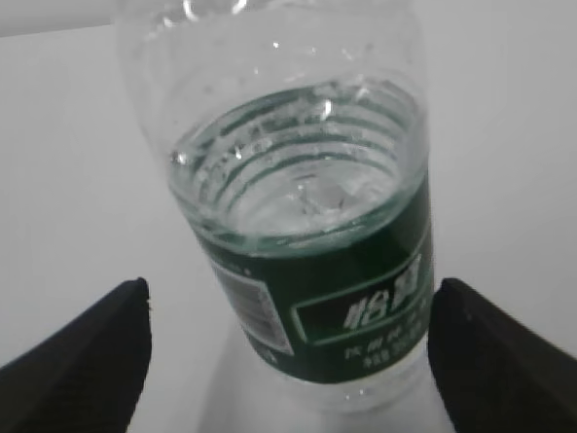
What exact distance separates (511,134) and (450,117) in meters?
0.032

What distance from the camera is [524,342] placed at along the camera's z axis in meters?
0.083

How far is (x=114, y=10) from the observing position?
0.452m

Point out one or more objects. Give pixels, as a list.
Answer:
- Nongfu Spring water bottle (299, 224)

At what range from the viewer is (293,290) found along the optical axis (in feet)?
0.321

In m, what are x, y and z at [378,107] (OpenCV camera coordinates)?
(0.050, -0.061, 0.266)

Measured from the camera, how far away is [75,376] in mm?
80

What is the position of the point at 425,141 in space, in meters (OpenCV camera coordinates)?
(0.069, -0.037, 0.237)

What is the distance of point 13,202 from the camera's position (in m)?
0.276

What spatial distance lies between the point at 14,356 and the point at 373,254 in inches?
6.77

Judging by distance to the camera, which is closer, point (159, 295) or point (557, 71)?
point (159, 295)

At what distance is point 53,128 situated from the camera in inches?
12.95

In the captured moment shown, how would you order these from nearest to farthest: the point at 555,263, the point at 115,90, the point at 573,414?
the point at 573,414, the point at 555,263, the point at 115,90

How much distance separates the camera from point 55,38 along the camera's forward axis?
45.3 centimetres

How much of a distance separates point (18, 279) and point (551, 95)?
27.8cm

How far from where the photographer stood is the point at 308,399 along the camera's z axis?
160 mm

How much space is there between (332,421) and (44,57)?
0.409 meters

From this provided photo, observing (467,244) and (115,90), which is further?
(115,90)
